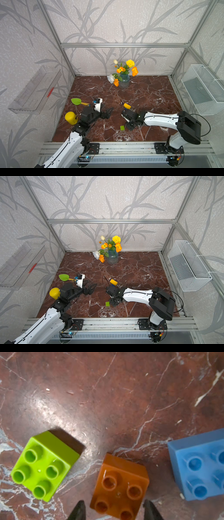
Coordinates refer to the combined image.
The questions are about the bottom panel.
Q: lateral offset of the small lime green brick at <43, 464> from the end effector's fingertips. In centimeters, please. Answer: 4.7 centimeters to the left or so.
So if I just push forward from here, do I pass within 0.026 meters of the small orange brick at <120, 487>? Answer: yep
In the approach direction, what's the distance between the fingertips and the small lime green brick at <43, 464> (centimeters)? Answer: Still 1.2 centimeters.
